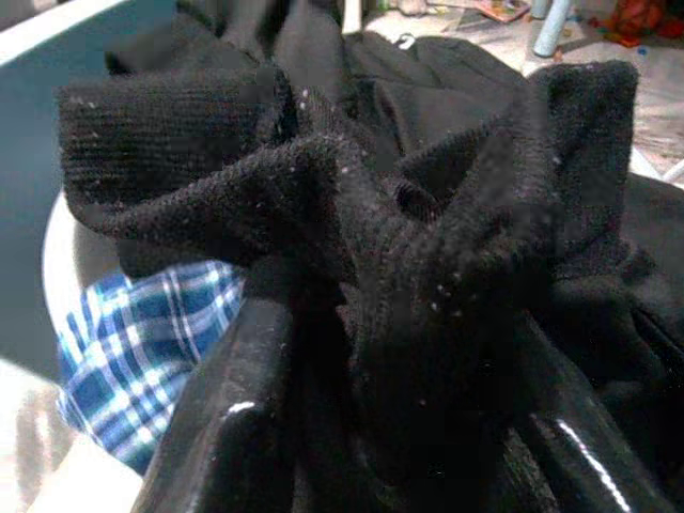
Query: Tell me the distance from the camera to the spot at pixel (202, 201). Give it in centimetres.
Result: 6.8 centimeters
Query: the spot at pixel (139, 56) vs the spot at pixel (213, 216), which is further away
Result: the spot at pixel (139, 56)
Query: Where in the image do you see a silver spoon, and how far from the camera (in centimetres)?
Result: no silver spoon in view
Query: Find a black garment and give the pixel.
Result: (428, 268)
